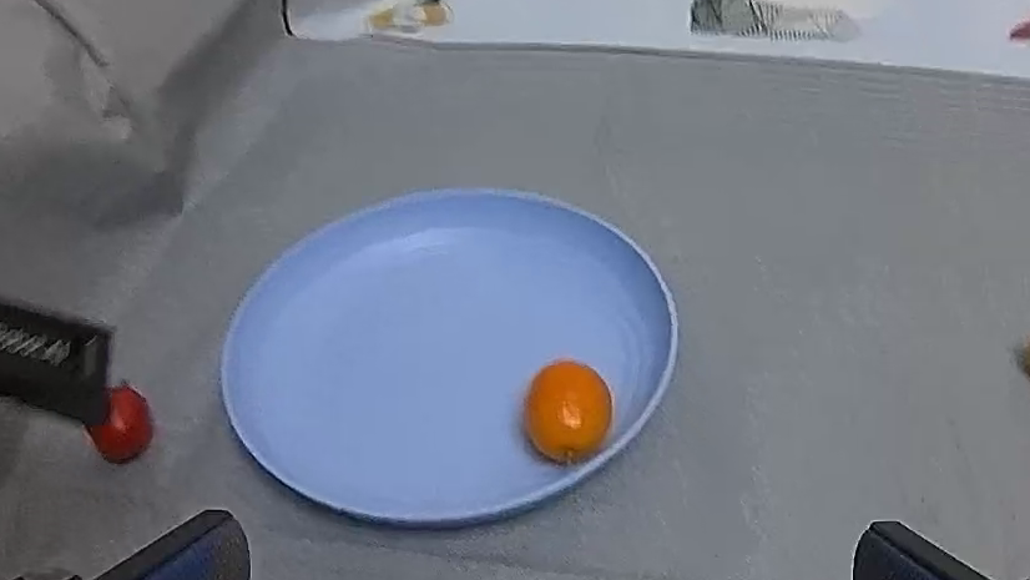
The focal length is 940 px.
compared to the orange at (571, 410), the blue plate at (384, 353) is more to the left in this shot.
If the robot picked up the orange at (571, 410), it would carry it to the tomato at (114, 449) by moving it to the left in the frame.
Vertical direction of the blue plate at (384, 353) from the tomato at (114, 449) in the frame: up
